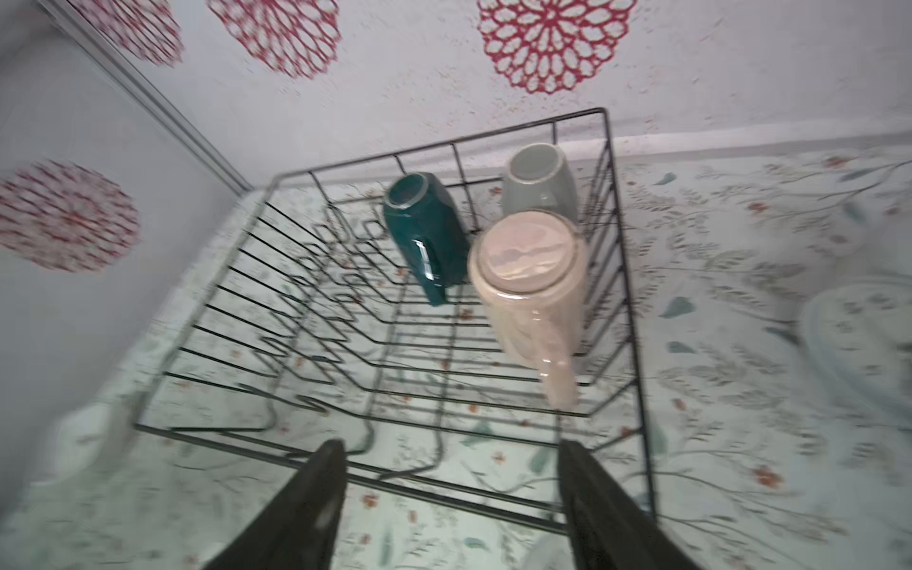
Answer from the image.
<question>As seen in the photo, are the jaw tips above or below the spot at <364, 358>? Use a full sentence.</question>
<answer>The jaw tips appear below the spot at <364, 358> in the photo.</answer>
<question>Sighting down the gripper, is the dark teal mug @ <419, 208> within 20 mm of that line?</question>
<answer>nope</answer>
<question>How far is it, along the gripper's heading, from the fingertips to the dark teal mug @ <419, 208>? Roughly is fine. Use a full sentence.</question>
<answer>The remaining forward travel before the fingers are even with the dark teal mug @ <419, 208> is 10 in.</answer>
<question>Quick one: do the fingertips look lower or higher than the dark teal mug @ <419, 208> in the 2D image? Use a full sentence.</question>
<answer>In the 2D image, the fingertips appear lower than the dark teal mug @ <419, 208>.</answer>
